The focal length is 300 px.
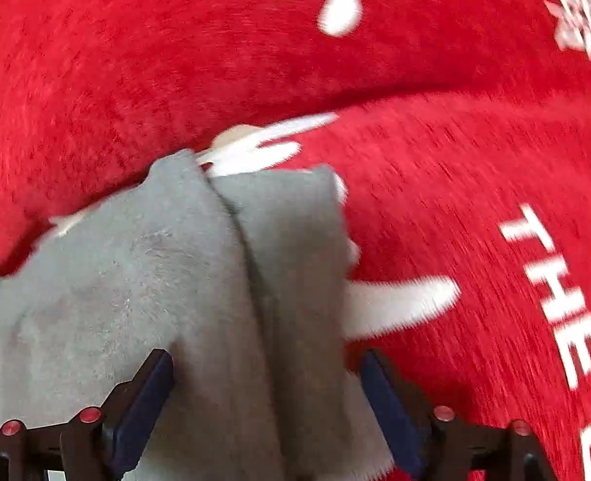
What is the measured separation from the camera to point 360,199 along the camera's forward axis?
176 mm

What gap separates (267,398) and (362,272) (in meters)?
0.074

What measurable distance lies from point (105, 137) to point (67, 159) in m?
0.041

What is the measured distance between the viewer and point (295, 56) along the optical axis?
188 mm

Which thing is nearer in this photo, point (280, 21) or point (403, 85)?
point (280, 21)

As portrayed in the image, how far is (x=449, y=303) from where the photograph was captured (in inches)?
4.89

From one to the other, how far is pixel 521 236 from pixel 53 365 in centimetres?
29.8

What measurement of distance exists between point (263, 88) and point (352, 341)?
18.2 centimetres

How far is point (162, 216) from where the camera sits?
182 millimetres

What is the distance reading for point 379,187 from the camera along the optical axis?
0.588 feet

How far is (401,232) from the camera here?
155 mm

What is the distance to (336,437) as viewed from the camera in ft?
0.319

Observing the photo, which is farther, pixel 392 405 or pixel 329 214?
pixel 329 214

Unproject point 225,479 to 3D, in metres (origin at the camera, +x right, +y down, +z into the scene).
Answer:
(-0.025, 0.089, 0.085)

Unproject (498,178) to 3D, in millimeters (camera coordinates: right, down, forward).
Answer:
(134, -45, 164)

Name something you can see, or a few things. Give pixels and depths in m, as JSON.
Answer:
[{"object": "red blanket", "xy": [493, 175], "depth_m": 0.166}]

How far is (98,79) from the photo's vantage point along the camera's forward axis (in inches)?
6.18

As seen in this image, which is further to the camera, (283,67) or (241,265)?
(283,67)
